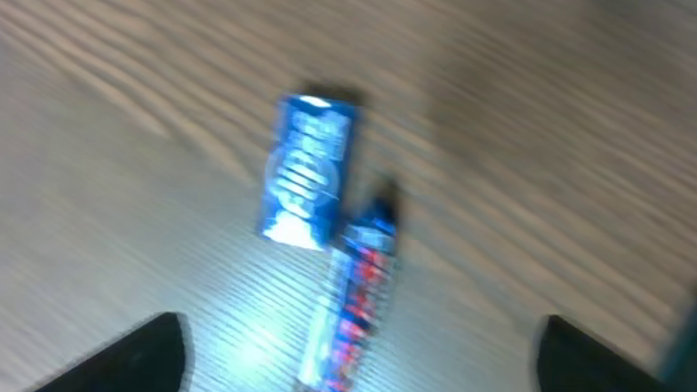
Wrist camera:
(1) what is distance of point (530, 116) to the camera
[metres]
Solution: 0.240 metres
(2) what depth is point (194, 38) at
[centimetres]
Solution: 26.4 centimetres
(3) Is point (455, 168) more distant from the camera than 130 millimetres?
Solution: yes
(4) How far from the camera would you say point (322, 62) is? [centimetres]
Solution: 25.4 centimetres
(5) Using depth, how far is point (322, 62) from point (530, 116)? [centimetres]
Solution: 11.8 centimetres
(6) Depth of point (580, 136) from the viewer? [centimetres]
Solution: 23.7 centimetres
